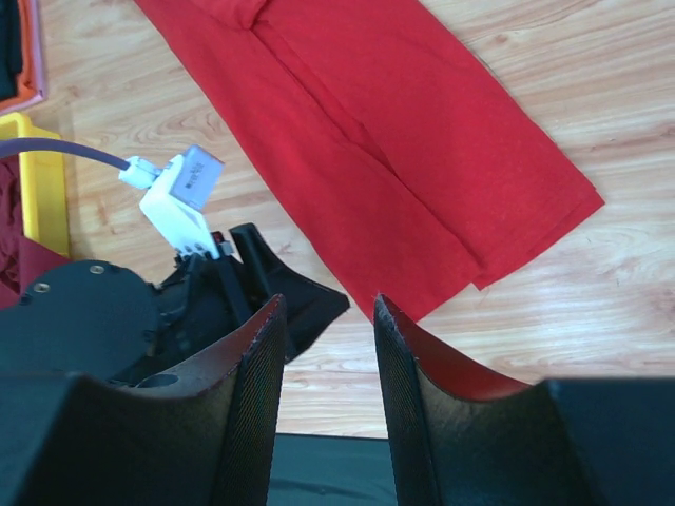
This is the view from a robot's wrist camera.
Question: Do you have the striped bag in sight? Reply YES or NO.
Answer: NO

